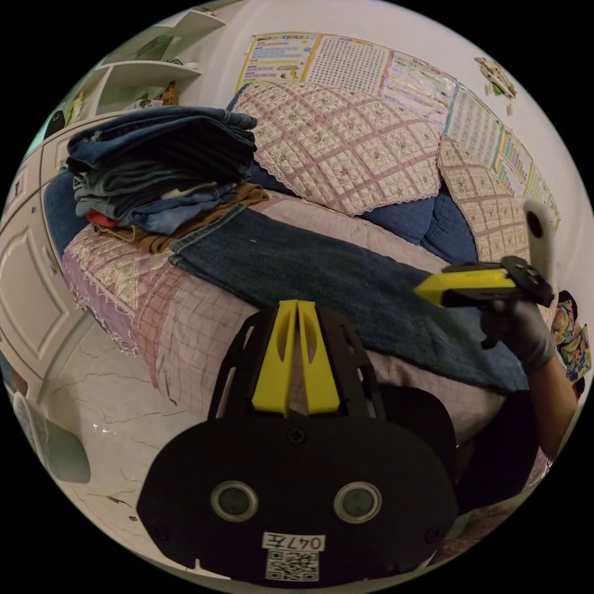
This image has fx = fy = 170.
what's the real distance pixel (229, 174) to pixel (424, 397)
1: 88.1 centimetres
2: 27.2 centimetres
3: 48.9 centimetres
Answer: 1: 88.1 centimetres
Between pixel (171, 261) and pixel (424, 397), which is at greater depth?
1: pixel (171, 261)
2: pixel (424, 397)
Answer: 1: pixel (171, 261)
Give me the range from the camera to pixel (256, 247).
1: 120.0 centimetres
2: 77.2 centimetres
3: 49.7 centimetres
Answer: 3: 49.7 centimetres
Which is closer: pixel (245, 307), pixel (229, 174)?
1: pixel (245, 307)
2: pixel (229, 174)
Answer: 1: pixel (245, 307)
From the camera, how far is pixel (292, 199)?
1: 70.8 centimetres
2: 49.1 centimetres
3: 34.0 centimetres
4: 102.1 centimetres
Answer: 4: 102.1 centimetres
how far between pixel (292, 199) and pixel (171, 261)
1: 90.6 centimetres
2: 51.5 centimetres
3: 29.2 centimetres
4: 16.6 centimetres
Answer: 1: 90.6 centimetres
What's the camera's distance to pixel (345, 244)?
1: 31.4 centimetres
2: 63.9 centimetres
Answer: 2: 63.9 centimetres
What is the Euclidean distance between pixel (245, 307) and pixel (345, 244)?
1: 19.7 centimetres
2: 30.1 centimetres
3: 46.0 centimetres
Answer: 3: 46.0 centimetres
